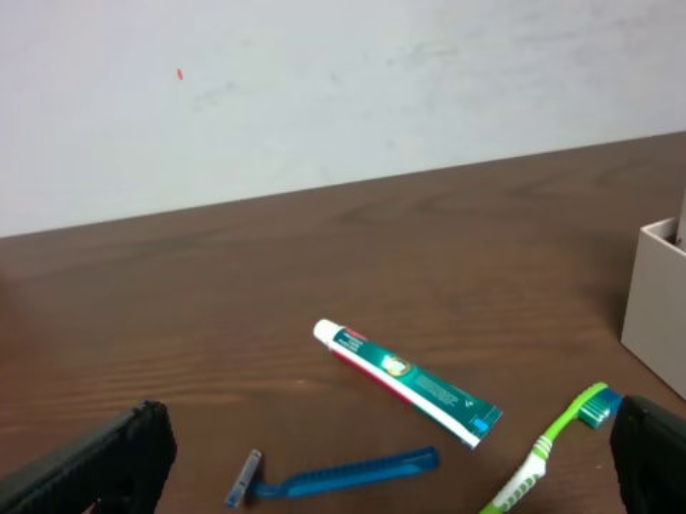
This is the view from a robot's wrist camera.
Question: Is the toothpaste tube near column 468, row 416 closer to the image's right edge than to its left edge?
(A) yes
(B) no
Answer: A

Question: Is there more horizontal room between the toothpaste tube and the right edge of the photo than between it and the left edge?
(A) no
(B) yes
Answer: A

